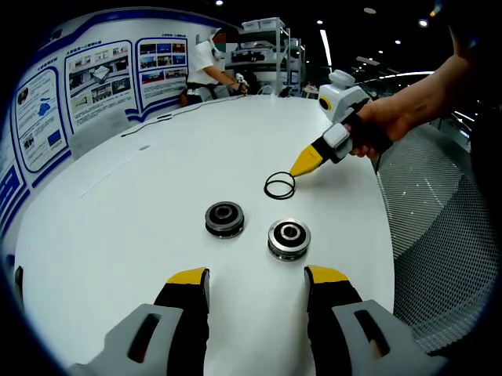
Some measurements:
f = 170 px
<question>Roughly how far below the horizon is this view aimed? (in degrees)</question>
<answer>37°</answer>
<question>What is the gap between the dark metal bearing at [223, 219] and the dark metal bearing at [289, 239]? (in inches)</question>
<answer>1.2 inches</answer>
